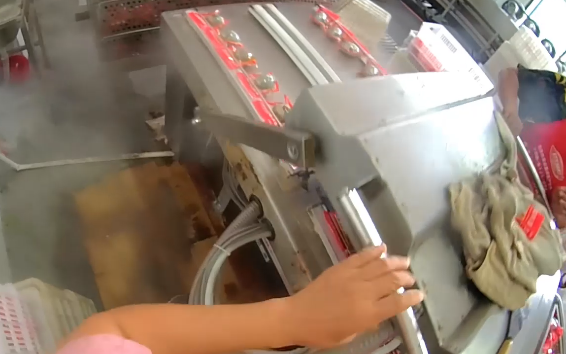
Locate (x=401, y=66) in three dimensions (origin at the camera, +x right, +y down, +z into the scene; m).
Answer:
(0.647, -0.583, 1.449)

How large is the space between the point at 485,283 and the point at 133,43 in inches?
50.54

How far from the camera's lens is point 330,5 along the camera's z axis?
1.33m

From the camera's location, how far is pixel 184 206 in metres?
1.33

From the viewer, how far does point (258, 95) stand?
2.326 ft

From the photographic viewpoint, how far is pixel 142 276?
3.686ft

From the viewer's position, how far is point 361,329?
0.881ft

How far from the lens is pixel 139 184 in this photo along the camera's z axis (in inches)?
48.85

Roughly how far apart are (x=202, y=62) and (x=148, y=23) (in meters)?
0.44

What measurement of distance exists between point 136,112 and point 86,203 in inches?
20.63

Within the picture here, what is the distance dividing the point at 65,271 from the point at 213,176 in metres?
0.79

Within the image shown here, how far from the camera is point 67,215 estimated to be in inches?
42.58

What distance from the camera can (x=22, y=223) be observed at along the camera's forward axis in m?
0.98

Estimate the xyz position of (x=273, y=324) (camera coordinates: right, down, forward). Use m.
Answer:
(-0.005, 0.141, 0.269)

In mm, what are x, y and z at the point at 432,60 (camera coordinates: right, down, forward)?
(852, -646, 1453)

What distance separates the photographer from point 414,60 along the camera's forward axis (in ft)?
4.89

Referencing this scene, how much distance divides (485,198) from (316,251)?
357 millimetres

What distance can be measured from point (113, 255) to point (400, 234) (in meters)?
1.16
